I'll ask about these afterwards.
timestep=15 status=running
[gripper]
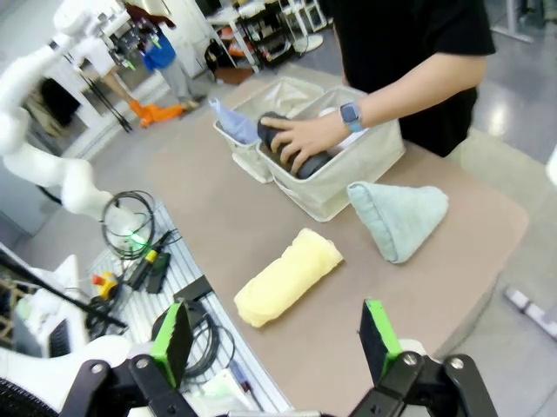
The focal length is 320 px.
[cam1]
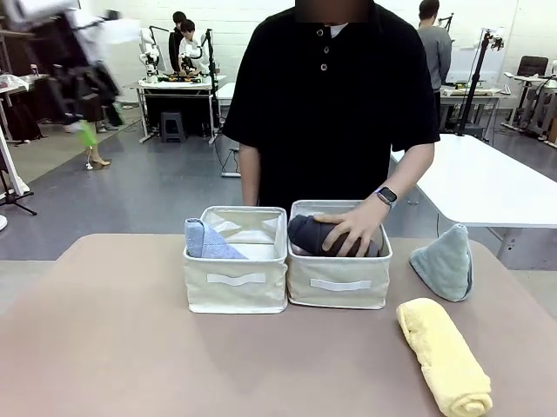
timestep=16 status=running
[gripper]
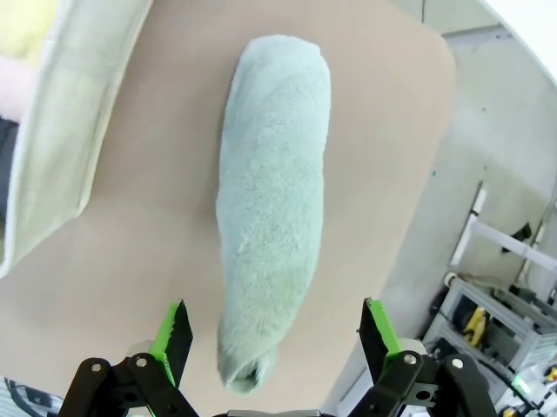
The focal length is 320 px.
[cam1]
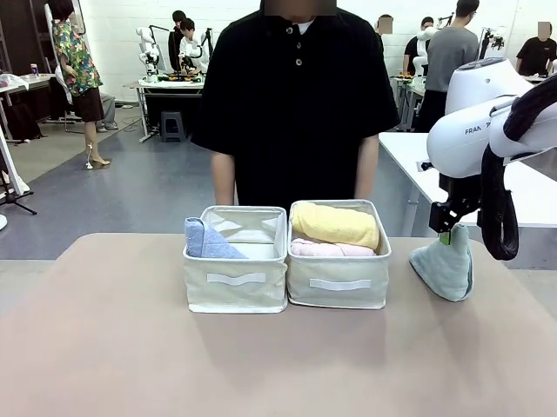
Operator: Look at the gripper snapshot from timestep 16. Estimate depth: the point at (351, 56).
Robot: 28 centimeters.
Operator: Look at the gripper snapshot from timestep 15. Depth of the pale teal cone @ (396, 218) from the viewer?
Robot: 50 centimeters.
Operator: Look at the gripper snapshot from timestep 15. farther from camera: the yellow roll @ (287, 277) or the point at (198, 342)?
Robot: The point at (198, 342).
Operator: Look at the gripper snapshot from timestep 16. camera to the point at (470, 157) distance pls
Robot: 154 centimeters.
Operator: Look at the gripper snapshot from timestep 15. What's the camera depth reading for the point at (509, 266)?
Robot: 118 centimeters.
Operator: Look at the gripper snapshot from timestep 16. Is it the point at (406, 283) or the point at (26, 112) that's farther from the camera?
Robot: The point at (406, 283).
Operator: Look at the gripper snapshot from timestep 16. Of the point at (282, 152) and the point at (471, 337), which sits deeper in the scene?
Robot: The point at (471, 337).
